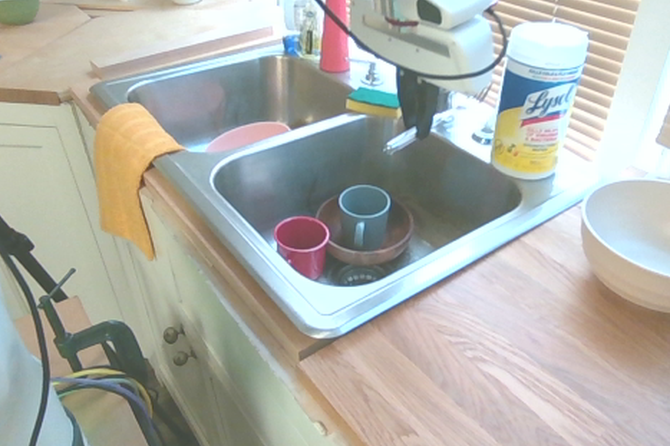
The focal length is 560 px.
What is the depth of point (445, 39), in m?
0.569
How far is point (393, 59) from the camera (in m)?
0.650
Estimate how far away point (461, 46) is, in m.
0.544
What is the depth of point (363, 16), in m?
0.657
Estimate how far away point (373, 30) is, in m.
0.652
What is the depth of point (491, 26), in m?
0.555
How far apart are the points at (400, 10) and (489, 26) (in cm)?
8.9
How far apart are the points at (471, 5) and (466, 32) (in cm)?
2.5
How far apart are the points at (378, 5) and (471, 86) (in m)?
0.128
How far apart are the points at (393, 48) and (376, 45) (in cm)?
3.1
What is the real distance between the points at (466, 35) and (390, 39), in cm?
11.6
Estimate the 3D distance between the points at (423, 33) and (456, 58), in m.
0.050
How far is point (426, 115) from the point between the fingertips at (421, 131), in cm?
3.4
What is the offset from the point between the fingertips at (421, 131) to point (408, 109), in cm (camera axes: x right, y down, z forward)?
-1.9, -2.3, -2.1
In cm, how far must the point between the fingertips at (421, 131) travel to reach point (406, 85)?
6.9
